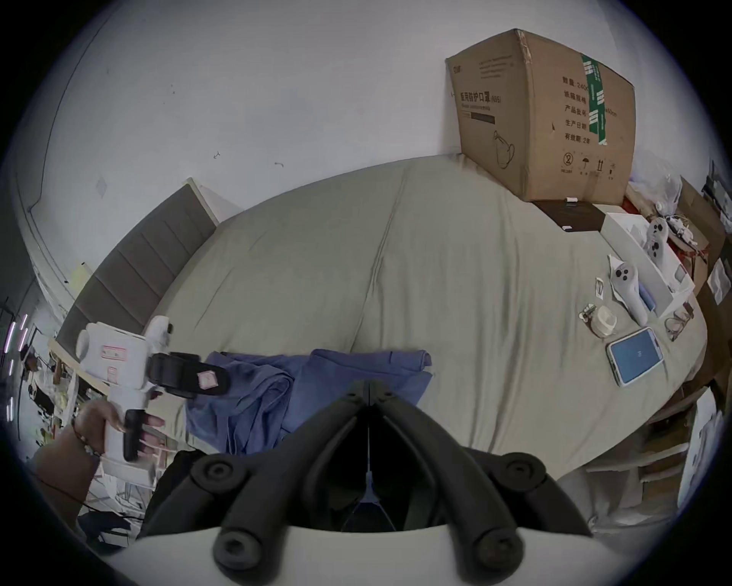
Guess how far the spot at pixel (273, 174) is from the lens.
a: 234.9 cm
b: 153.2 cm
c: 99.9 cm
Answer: c
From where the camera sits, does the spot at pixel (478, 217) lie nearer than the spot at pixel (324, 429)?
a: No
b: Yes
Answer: a
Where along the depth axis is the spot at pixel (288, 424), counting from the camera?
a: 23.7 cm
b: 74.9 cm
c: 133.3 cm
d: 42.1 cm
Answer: a
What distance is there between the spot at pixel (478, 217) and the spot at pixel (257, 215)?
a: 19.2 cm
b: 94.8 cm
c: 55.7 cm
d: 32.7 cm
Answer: b
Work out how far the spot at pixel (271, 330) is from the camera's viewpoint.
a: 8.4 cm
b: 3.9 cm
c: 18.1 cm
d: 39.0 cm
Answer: d
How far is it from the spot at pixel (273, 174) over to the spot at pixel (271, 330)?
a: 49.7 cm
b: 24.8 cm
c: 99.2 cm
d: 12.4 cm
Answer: c
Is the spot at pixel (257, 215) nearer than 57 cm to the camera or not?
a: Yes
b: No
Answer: b
